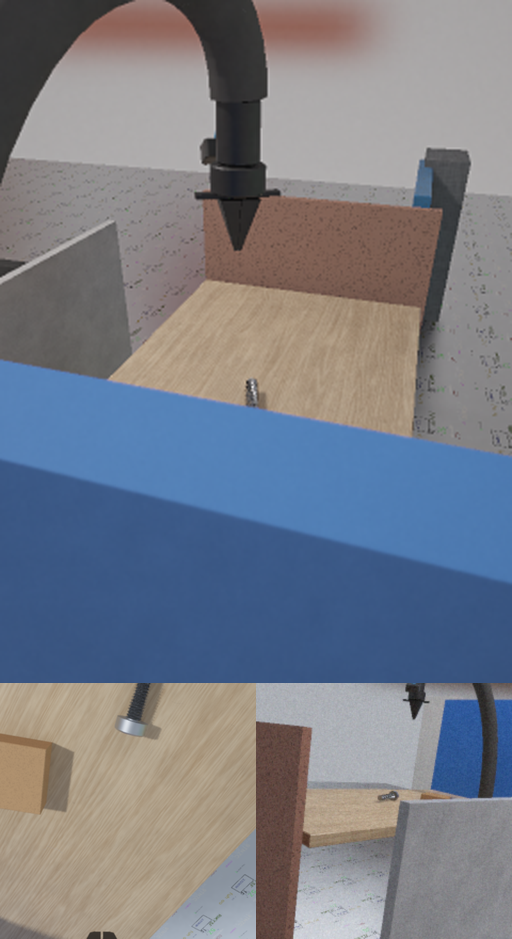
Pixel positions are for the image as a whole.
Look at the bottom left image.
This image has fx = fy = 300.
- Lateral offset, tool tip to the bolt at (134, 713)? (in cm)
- Approximately 3.6 centimetres to the right.
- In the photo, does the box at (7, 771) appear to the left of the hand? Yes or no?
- yes
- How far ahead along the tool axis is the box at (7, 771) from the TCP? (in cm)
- Estimated 26.5 centimetres.
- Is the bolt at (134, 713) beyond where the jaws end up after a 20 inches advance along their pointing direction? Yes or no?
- no
